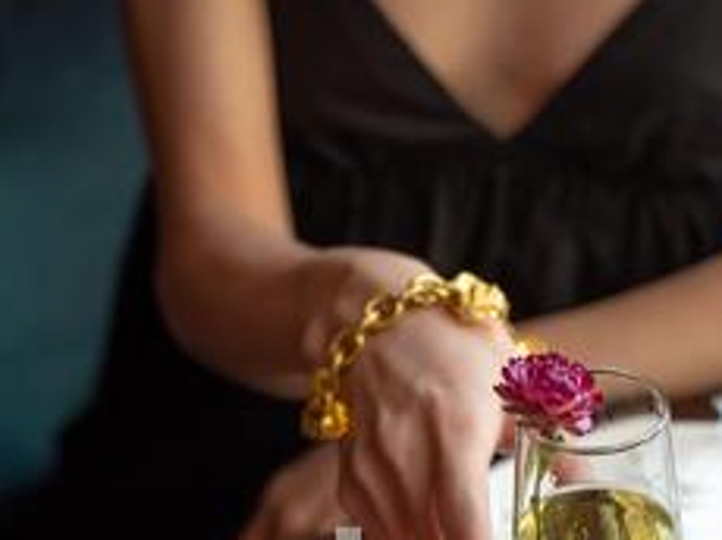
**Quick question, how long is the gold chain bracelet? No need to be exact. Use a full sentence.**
The object referred to as the gold chain bracelet is roughly 8 cm long.

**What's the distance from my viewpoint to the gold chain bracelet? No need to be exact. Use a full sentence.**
The estimated depth of the gold chain bracelet from the camera is 111 cm.

